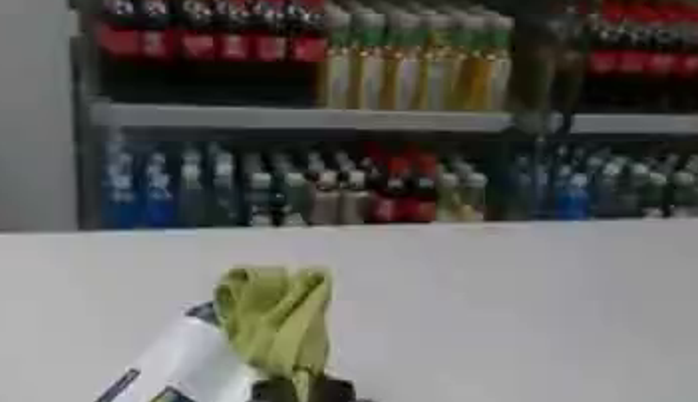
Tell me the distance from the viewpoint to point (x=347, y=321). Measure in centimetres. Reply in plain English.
The camera sees point (x=347, y=321) at a depth of 49.9 cm.
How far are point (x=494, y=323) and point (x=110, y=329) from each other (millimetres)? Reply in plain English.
distance from point (x=494, y=323) to point (x=110, y=329) is roughly 291 mm
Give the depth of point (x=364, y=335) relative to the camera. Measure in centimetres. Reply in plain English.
Point (x=364, y=335) lies at roughly 48.4 cm from the camera.
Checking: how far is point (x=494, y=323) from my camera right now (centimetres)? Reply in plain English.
Point (x=494, y=323) lies at roughly 52.5 cm from the camera.
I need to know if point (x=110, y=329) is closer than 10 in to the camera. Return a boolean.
false
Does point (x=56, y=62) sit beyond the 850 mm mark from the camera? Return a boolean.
true
